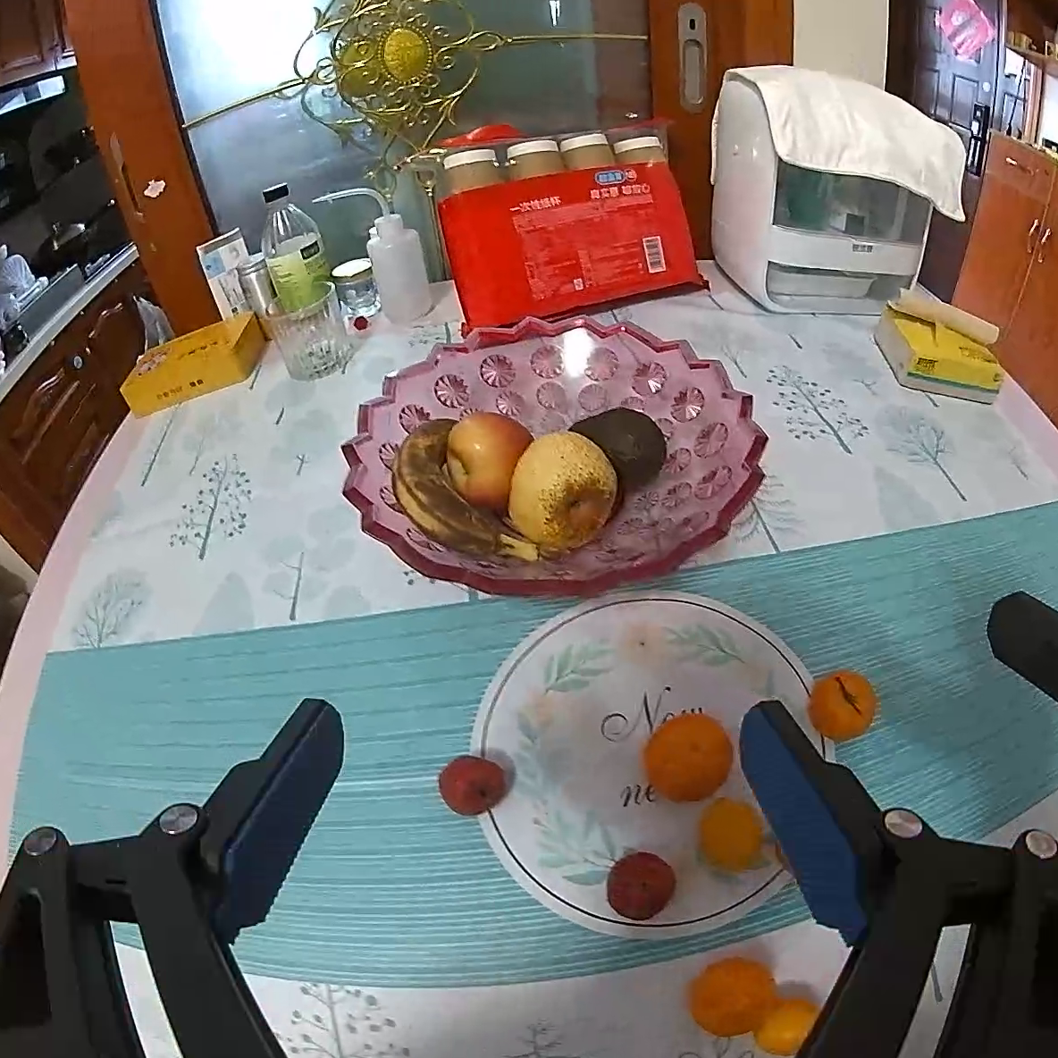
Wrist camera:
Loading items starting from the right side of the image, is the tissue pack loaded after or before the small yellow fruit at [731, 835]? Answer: before
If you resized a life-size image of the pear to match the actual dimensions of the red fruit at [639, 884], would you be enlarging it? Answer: no
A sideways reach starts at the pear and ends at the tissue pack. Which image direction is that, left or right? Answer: right
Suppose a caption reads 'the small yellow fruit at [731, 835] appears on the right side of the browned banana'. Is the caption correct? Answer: yes
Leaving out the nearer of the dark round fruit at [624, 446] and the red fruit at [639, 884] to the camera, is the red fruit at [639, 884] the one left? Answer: no
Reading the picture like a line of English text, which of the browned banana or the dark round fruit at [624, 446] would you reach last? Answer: the dark round fruit
